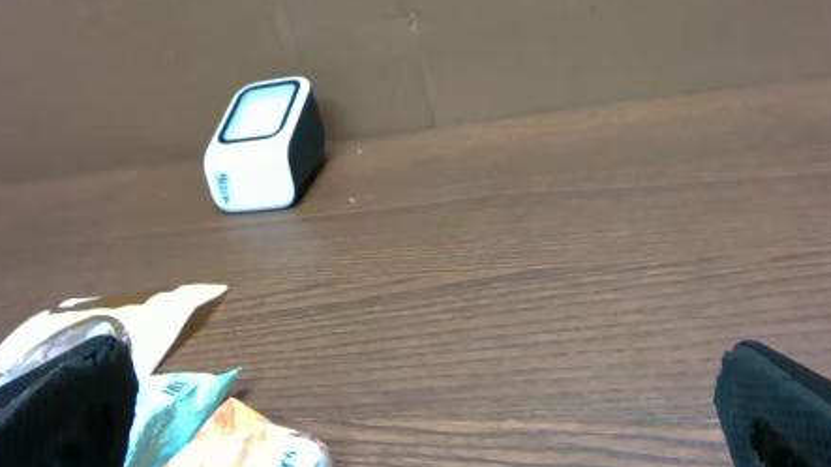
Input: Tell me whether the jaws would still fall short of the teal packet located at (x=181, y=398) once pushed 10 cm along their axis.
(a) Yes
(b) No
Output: a
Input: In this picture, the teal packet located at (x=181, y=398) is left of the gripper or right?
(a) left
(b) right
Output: a
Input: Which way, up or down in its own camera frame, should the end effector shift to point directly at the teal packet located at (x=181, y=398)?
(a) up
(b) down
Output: b
